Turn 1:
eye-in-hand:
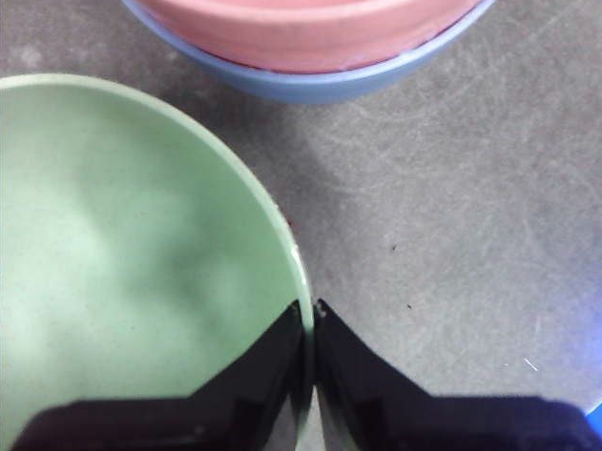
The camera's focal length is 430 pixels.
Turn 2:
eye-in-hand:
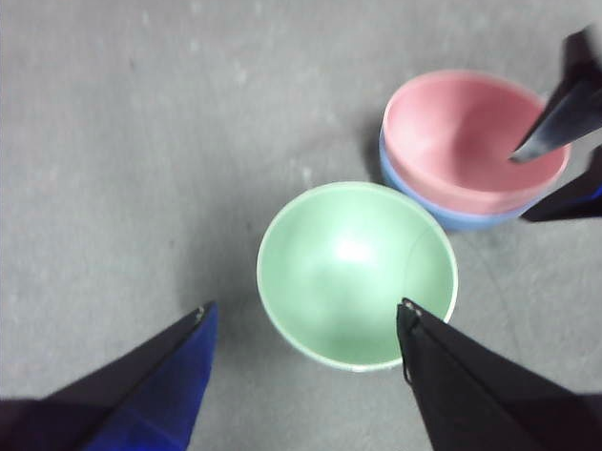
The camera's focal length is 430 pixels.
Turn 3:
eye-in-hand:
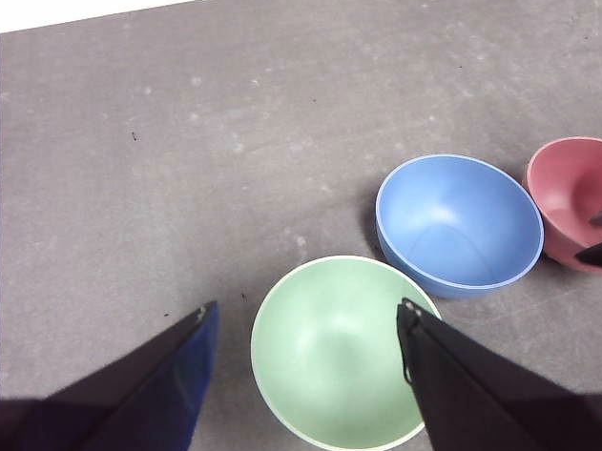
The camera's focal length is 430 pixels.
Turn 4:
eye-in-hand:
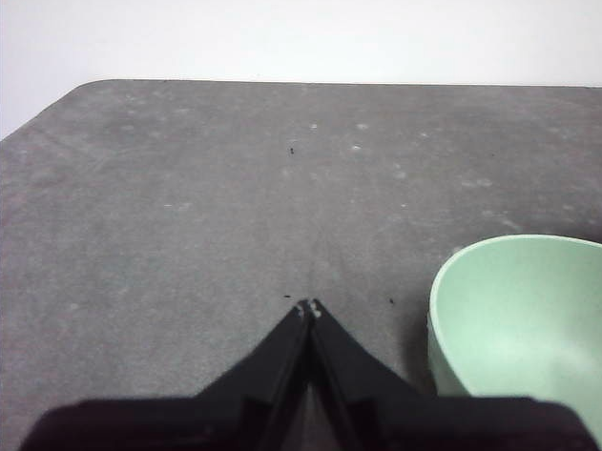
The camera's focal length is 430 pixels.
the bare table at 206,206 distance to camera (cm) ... 41
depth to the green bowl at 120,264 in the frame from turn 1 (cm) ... 17
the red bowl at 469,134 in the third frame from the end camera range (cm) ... 44
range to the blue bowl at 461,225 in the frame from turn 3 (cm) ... 46
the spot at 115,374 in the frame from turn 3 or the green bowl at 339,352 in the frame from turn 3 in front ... spot at 115,374 in the frame from turn 3
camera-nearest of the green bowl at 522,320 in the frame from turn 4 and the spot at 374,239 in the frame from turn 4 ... green bowl at 522,320 in the frame from turn 4
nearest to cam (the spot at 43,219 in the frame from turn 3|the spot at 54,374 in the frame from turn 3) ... spot at 54,374 in the frame from turn 3
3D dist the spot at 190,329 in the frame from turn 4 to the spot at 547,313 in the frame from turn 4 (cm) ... 22
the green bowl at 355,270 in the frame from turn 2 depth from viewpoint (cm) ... 39
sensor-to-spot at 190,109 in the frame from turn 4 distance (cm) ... 63
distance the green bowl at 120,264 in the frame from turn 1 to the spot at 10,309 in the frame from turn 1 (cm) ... 4
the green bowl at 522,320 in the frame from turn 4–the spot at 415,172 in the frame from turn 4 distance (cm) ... 25
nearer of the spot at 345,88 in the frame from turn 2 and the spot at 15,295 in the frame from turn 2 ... spot at 15,295 in the frame from turn 2
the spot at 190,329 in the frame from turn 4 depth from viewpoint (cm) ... 28
